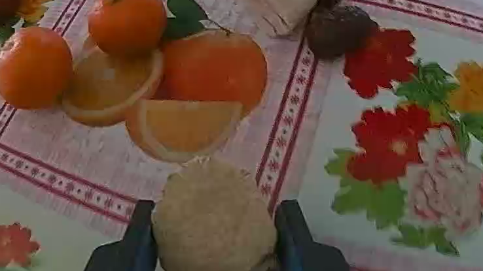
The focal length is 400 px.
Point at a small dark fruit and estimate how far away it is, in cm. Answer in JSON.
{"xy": [337, 31], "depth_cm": 14.8}
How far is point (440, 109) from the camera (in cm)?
14.0
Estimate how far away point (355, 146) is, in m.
0.14
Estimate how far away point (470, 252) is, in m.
0.11
